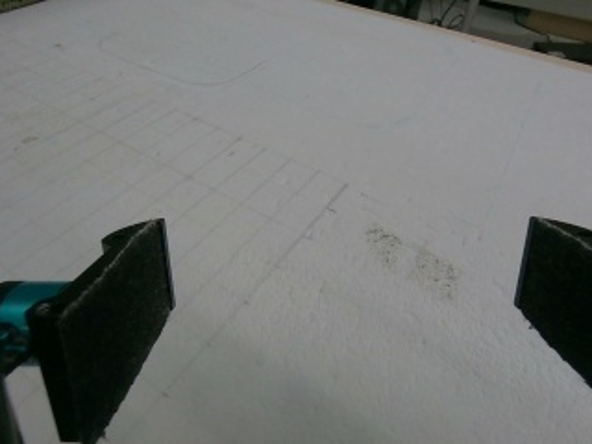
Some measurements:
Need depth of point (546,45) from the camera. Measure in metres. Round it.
~1.93 m

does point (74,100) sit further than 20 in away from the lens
no

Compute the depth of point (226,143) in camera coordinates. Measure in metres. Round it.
~0.26 m

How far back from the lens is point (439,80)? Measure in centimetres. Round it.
~33 cm

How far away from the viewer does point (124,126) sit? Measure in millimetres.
~266 mm

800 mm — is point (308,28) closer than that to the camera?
yes

